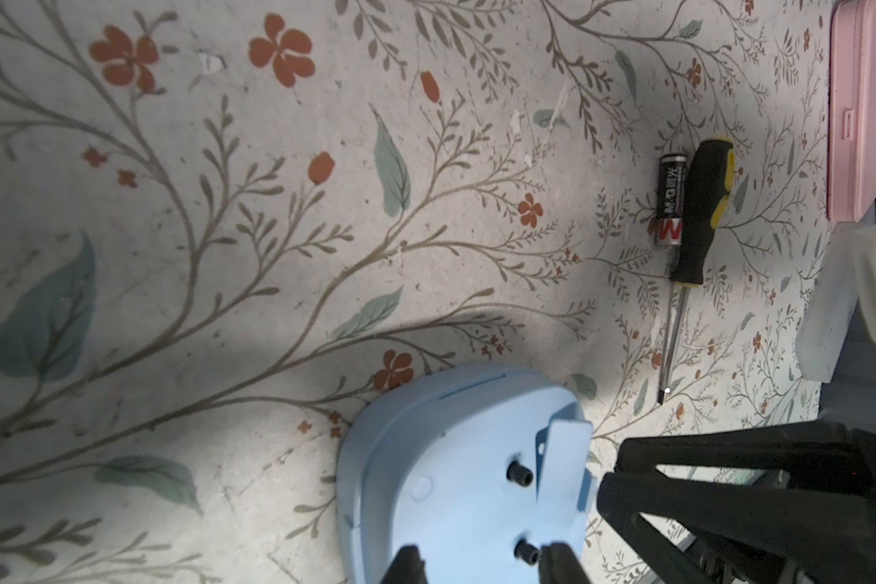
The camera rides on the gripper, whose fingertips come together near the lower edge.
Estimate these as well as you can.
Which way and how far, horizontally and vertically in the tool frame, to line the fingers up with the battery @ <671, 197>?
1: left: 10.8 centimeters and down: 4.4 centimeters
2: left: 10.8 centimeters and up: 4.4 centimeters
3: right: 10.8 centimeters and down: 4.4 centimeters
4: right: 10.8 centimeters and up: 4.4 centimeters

4

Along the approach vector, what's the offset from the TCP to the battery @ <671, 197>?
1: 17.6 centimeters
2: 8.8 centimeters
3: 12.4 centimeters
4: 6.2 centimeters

1

